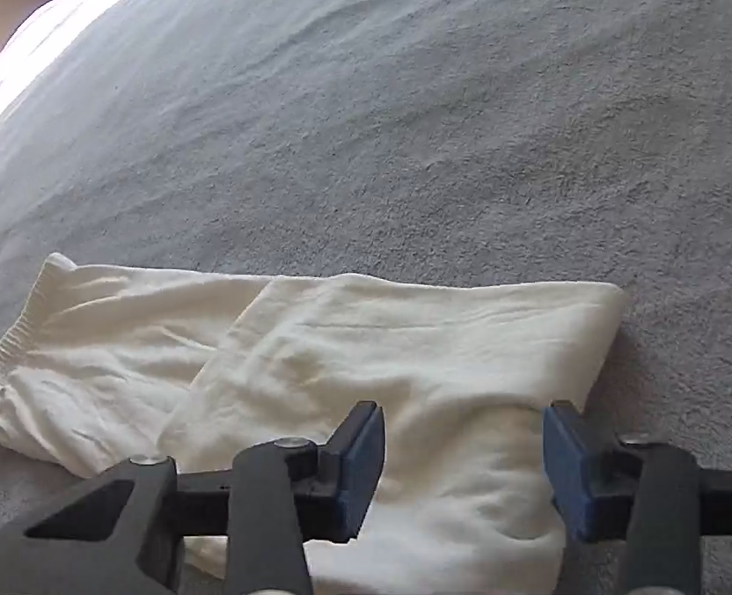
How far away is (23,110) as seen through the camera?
3.005ft

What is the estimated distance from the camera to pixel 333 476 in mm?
98

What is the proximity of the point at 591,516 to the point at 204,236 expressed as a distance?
0.326m

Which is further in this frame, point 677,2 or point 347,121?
point 347,121

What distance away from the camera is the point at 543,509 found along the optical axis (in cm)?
15.1

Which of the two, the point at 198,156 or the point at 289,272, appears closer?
the point at 289,272

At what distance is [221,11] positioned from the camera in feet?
2.252

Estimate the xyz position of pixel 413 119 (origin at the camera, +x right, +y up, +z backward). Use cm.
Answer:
(2.5, 9.7, -34.8)

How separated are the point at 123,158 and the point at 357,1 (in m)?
0.239

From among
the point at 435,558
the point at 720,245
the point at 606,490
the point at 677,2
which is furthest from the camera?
the point at 677,2

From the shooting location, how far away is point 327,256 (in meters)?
0.311

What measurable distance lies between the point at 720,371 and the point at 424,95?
0.238 metres

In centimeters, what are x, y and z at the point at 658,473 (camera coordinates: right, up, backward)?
(4.1, -2.6, -8.4)

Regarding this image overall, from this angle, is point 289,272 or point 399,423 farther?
point 289,272

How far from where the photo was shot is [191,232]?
1.278ft

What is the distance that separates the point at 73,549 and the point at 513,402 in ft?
0.405

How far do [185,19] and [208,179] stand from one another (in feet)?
1.412

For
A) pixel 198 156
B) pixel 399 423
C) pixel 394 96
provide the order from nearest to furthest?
pixel 399 423 < pixel 394 96 < pixel 198 156

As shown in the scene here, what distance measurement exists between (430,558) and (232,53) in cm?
52.4

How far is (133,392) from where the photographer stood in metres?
0.301

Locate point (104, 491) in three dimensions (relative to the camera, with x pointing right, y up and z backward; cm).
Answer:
(-3.8, -2.8, -8.7)

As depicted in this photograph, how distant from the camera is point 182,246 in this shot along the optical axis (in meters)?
0.385

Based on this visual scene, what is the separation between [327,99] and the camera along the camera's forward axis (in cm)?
40.8
